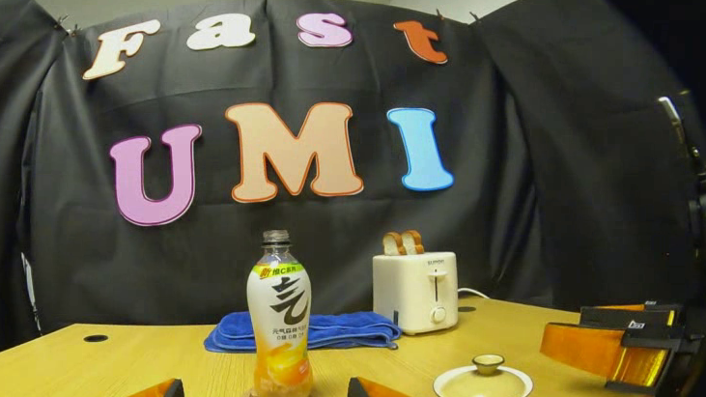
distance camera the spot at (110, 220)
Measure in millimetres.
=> 623 millimetres
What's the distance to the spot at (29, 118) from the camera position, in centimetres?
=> 51.3 centimetres
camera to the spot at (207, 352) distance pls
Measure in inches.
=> 16.0 inches
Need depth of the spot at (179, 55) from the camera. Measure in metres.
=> 0.817 metres
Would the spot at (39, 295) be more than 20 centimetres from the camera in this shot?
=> yes
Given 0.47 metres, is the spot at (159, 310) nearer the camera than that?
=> no
